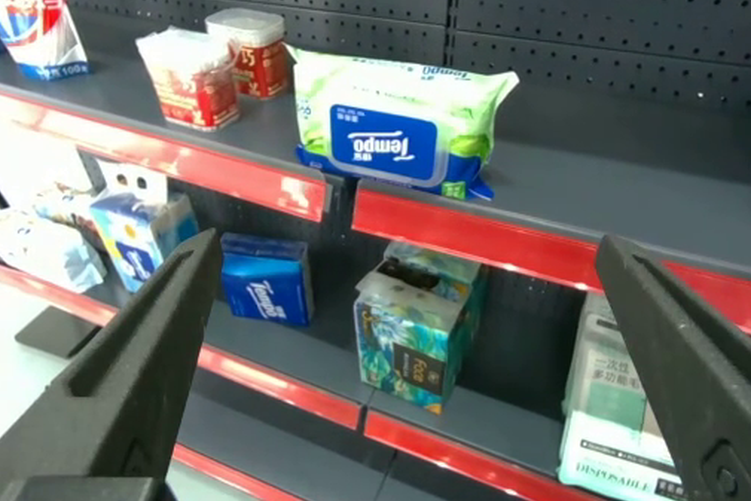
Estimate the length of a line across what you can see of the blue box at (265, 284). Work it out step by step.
Real span: about 13.0 cm
Edges: (261, 318), (271, 240)
Apparent span = sqrt((271 - 261)^2 + (318 - 240)^2) = 79 px
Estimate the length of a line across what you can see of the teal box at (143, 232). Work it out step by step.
Real span: about 14.2 cm
Edges: (107, 249), (191, 210)
Apparent span = sqrt((191 - 107)^2 + (249 - 210)^2) = 93 px
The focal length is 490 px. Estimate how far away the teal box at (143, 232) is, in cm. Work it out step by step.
Depth = focal length * real span / apparent span = 490 * 14.2 / 93 = 74.8 cm
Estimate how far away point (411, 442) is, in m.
0.672
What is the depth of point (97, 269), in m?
0.833
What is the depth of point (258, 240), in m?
0.758
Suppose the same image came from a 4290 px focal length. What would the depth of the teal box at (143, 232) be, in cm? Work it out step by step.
Depth = focal length * real span / apparent span = 4290 * 14.2 / 93 = 655.0 cm
